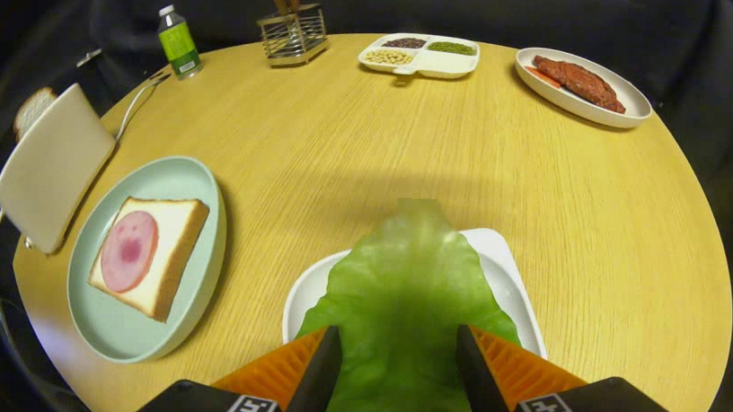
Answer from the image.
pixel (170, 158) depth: 222 mm
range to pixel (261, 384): 86 mm
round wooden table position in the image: (613, 242)
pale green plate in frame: yes
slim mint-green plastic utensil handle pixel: not in this picture
